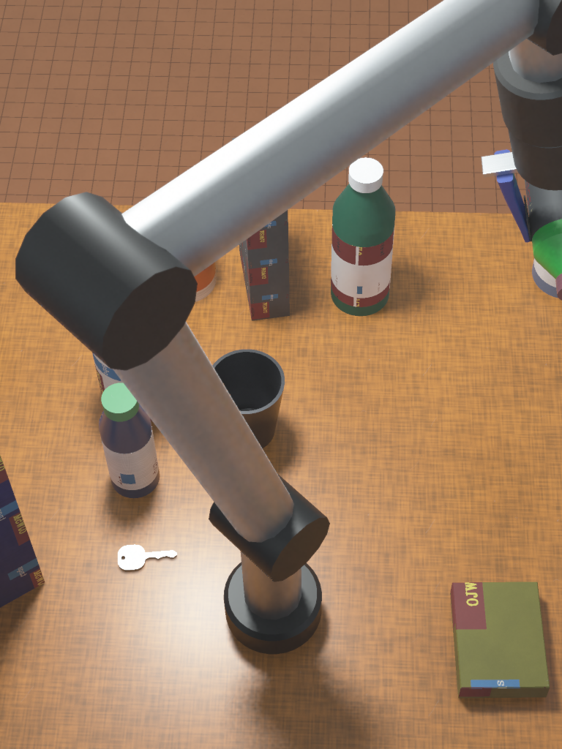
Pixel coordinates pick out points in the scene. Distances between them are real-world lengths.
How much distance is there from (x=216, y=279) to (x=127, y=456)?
263 millimetres

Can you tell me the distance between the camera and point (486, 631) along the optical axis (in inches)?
45.86

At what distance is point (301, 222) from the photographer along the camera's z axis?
4.729ft

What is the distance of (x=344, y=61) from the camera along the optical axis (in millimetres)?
2429

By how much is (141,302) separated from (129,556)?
58.5 cm

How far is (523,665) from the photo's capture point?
114.8 cm

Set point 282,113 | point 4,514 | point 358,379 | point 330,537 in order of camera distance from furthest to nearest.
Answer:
point 358,379, point 330,537, point 4,514, point 282,113

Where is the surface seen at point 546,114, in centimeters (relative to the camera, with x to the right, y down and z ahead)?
(17.9, -17.5, 95.3)

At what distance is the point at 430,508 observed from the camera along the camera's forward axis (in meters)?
1.255

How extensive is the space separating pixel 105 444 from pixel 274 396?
0.165m

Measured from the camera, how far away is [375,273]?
1322 mm

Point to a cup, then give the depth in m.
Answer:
[254, 388], 1.291 m

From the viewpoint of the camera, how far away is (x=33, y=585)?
1212 millimetres

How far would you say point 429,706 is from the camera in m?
1.153

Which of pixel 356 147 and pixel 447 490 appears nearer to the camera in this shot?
pixel 356 147

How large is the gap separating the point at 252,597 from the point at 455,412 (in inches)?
11.44

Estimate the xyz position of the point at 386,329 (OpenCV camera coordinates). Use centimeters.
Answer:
(10.2, -4.3, 136.5)

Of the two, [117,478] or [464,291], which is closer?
[117,478]
